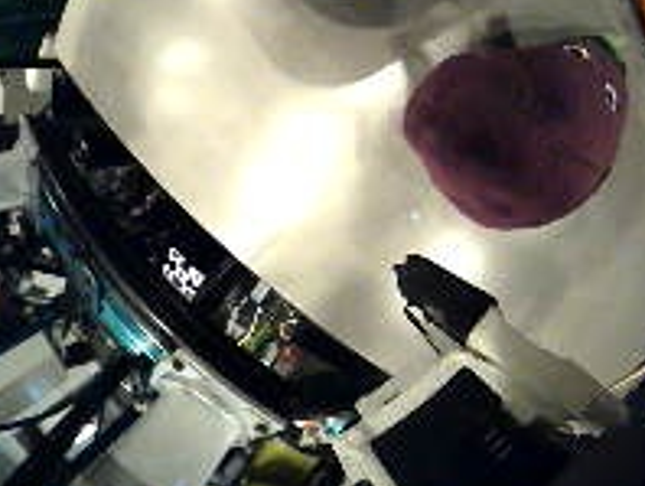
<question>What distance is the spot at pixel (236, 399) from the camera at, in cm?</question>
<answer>22.1 centimeters</answer>
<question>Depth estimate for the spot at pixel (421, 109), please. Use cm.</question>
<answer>9.9 centimeters</answer>
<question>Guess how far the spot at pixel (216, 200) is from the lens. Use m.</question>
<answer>0.207 meters</answer>
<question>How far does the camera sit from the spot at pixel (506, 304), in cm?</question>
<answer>18.1 centimeters</answer>
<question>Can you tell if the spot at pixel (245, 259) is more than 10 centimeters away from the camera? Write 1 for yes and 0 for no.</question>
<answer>1</answer>
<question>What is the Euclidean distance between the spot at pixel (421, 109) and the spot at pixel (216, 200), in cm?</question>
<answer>18.1 centimeters</answer>
